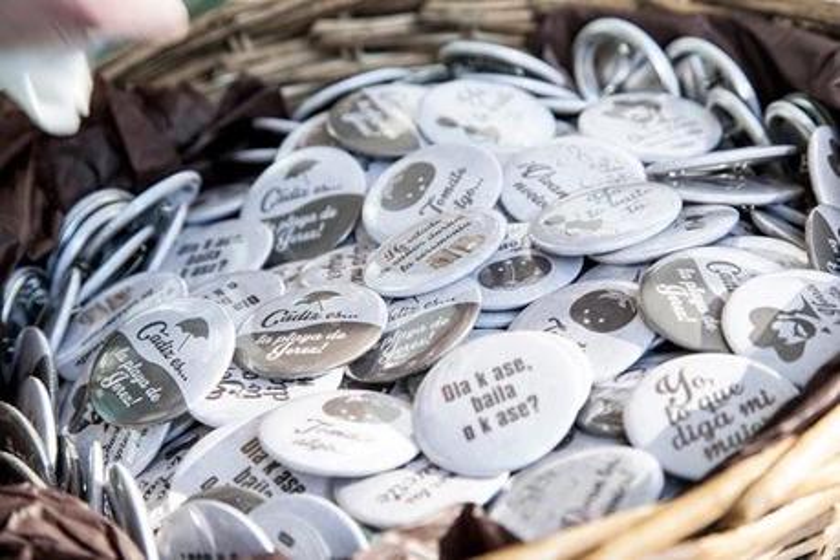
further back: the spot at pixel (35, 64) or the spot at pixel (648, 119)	spot at pixel (648, 119)
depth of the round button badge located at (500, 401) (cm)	41.6
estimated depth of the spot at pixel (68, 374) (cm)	48.0
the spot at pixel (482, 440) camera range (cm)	40.9
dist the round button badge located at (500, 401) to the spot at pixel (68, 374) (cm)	11.8
